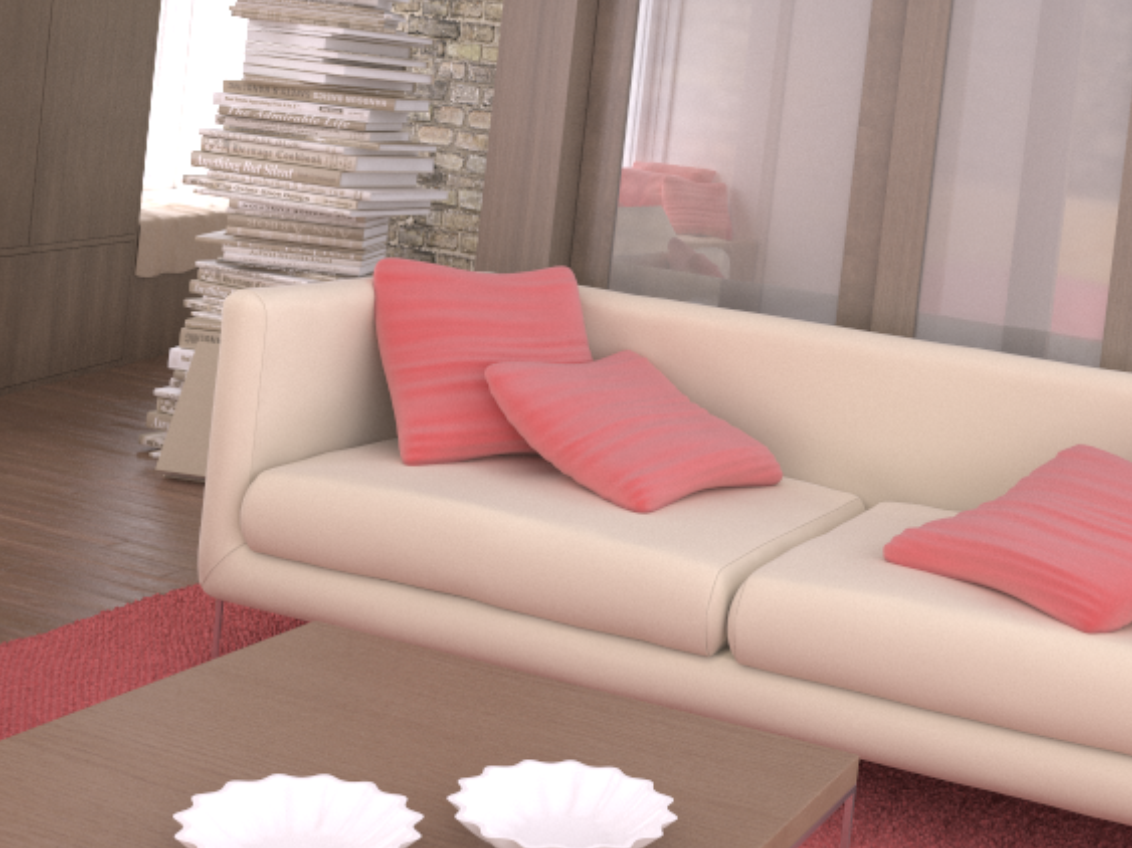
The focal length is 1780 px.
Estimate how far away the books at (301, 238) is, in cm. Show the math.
Edges: (215, 236), (387, 241)
True size ≈ 51.2 cm
Size in pixels = √((387 − 215)² + (241 − 236)²) = 172 px
Distance = focal length × true size / size in pixels = 1780 × 51.2 / 172 = 529.9 cm
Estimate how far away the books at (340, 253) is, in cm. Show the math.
Edges: (221, 247), (386, 247)
True size ≈ 49.3 cm
Size in pixels = 386 − 221 = 165 px
Distance = focal length × true size / size in pixels = 1780 × 49.3 / 165 = 531.8 cm
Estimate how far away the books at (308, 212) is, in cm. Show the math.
Edges: (230, 202), (407, 214)
True size ≈ 53.0 cm
Size in pixels = √((407 − 230)² + (214 − 202)²) = 177 px
Distance = focal length × true size / size in pixels = 1780 × 53.0 / 177 = 533.0 cm
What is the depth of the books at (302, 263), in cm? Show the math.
Edges: (222, 261), (375, 266)
True size ≈ 45.5 cm
Size in pixels = √((375 − 222)² + (266 − 261)²) = 153 px
Distance = focal length × true size / size in pixels = 1780 × 45.5 / 153 = 529.3 cm
